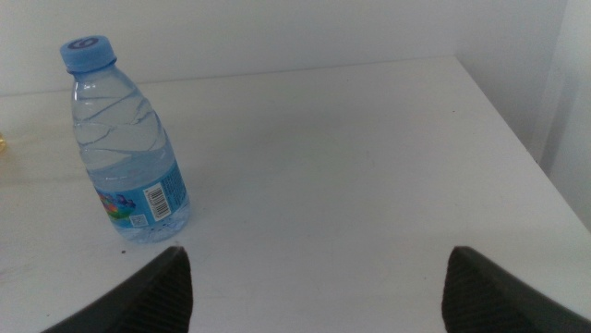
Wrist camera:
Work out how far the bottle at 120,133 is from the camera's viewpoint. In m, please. It's roughly 0.298 meters from the lens.
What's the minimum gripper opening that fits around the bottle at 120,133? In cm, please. I'd estimate 6.1 centimeters.
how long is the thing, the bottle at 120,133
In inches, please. That's around 6.5 inches.
